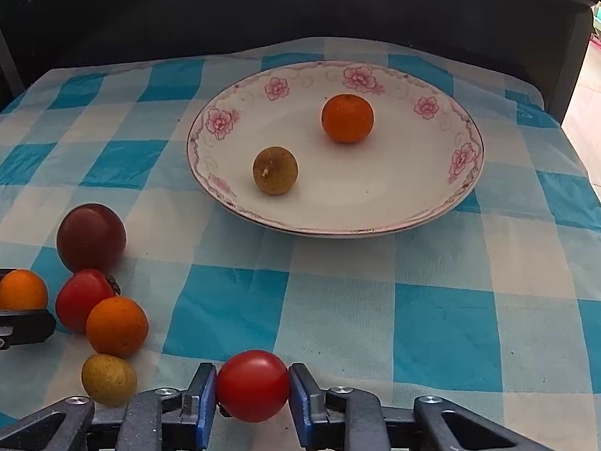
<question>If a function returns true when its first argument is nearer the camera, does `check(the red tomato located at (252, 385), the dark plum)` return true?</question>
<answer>Yes.</answer>
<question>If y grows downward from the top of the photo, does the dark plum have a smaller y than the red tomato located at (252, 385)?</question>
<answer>Yes.</answer>
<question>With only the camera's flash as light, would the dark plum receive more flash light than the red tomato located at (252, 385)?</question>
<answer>No.</answer>
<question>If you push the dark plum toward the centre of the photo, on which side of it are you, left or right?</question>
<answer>Left.</answer>
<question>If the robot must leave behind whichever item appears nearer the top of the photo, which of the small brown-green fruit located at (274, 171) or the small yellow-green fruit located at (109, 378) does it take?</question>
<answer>The small yellow-green fruit.</answer>
